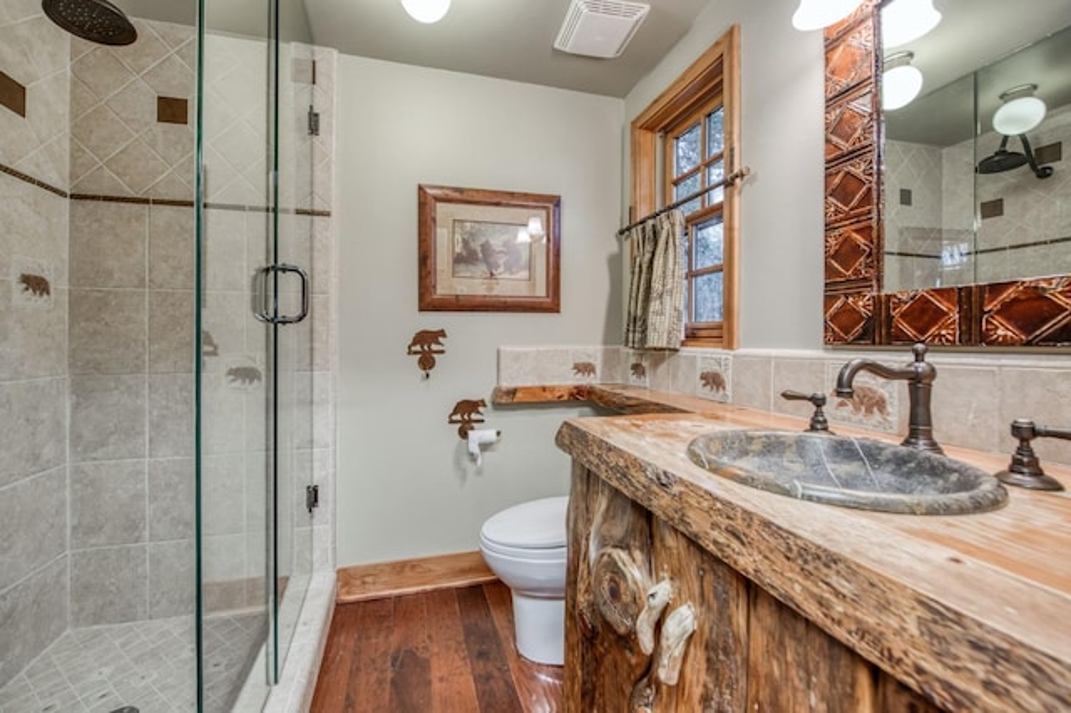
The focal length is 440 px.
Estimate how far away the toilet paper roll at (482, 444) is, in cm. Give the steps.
Edge pixels: (479, 428), (479, 466)
Real size ≈ 17.4 cm
Apparent size = 466 − 428 = 38 px
Depth = focal length × real size / apparent size = 440 × 17.4 / 38 = 201.5 cm
